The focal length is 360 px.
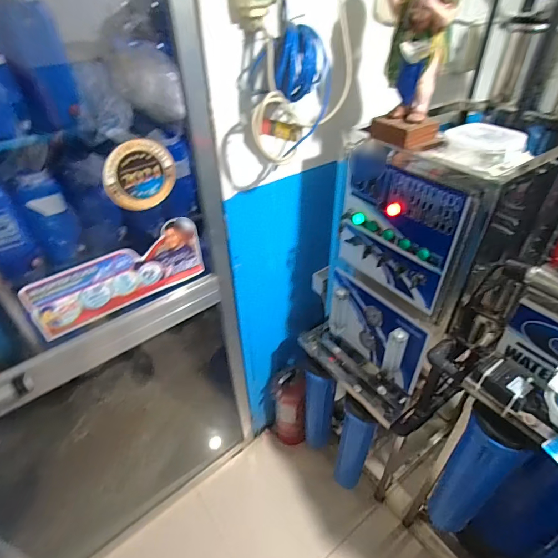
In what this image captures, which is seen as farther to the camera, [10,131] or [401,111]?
[10,131]

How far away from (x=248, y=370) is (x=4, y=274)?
41.67 inches

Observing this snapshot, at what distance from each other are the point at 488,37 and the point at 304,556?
175.4cm

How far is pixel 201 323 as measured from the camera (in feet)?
6.559

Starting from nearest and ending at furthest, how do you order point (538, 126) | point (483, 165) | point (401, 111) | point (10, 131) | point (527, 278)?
point (527, 278) → point (483, 165) → point (401, 111) → point (538, 126) → point (10, 131)

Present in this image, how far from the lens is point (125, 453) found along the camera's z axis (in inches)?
67.14

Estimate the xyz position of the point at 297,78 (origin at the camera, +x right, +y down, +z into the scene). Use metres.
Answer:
(0.037, -0.408, 0.741)

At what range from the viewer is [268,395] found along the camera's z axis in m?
1.556

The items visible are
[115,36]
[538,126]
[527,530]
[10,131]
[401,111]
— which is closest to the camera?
[401,111]

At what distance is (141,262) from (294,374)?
820 mm

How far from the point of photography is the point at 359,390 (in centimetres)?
107.7

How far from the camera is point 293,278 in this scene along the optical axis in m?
1.273

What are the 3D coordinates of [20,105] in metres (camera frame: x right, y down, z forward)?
(-0.886, -0.596, 1.250)

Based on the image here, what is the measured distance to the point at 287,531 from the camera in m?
1.360

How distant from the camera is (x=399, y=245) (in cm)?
86.2

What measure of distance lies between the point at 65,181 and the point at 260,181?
92.5cm

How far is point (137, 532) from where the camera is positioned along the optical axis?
139.5 centimetres

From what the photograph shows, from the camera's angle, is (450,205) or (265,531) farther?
(265,531)

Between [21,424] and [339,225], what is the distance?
1.666 metres

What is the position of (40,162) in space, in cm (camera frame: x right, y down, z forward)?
(-89.3, -43.7, 136.3)

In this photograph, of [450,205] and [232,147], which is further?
[232,147]

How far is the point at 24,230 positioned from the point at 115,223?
1.098 ft

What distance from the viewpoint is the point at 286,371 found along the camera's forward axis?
1.514 meters
